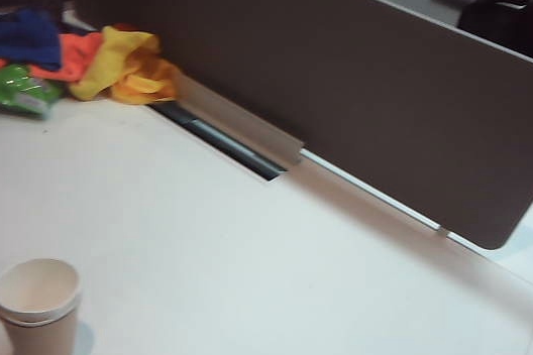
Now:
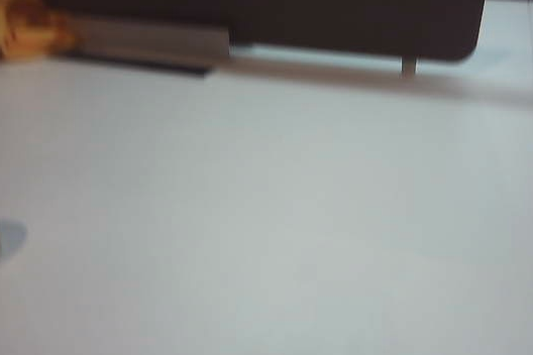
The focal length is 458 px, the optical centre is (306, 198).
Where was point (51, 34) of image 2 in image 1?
[157, 86]
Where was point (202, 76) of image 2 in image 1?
[268, 180]
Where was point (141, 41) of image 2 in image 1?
[229, 118]
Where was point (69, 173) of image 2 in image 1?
[139, 279]
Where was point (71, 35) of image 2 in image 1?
[172, 90]
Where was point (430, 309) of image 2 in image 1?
out of view
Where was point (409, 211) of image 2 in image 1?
out of view
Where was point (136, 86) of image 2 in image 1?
[212, 175]
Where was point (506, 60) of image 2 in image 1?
[532, 248]
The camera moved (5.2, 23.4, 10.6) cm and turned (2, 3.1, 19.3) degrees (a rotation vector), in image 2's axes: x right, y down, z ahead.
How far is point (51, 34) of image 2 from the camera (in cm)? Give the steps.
Same point in image 1: (157, 86)
Lens distortion: small
With the camera's turn undone = (157, 86) rotated by (-2, -3.1, -19.3) degrees = (104, 161)
Shift in y = 161 - 34 = 127 px
Pixels from centre = 161 - 198 = -37 px
Depth = (focal length × move down - pixels from centre × move ahead) / shift = (458 × 23.4 - (-37) × 10.6) / 127 = (10717.2 - (-392.2)) / 127 = 11109.4 / 127 = 87.5 cm
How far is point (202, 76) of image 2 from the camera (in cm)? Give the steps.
Same point in image 1: (268, 180)
Lens distortion: small
With the camera's turn undone = (268, 180) rotated by (-2, -3.1, -19.3) degrees = (242, 213)
Shift in y = 213 - 76 = 137 px
Pixels from centre = 213 - 198 = 15 px
Depth = (focal length × move down - pixels from centre × move ahead) / shift = (458 × 23.4 - 15 × 10.6) / 137 = (10717.2 - 159) / 137 = 10558.2 / 137 = 77.1 cm
